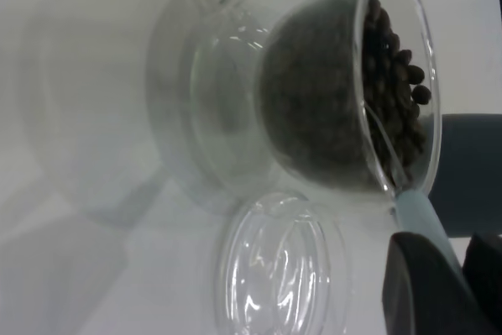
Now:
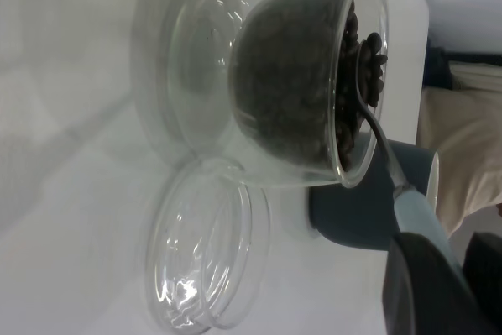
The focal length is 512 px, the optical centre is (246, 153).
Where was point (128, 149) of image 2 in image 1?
[171, 214]
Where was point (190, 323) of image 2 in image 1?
out of view
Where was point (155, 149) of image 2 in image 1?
[200, 205]
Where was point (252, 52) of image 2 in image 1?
[272, 87]
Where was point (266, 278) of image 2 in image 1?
[357, 297]
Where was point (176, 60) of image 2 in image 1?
[202, 109]
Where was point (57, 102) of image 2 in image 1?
[83, 193]
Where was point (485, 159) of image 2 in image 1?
out of view
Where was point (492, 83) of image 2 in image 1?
out of view
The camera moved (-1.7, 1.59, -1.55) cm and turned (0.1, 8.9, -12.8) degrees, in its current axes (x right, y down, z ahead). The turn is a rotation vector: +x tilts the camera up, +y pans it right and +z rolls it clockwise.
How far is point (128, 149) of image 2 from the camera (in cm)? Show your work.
Same point in image 1: (171, 214)
Lens distortion: small
With the camera's turn undone = (171, 214) rotated by (-0.1, -8.9, 12.8) degrees = (75, 189)
Parallax in x = 75 - 128 = -53 px
Pixels from centre = 75 - 246 = -171 px
Depth = (focal length * move right - pixels from centre * move ahead) / parallax = (512 * (-1.7) - (-171) * (-1.55)) / (-53) = (-870.4 - 265.05) / (-53) = -1135.45 / (-53) = 21.4 cm
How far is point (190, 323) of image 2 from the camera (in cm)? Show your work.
Same point in image 1: out of view, so can't triangulate
Depth by eye ~ 27.5 cm
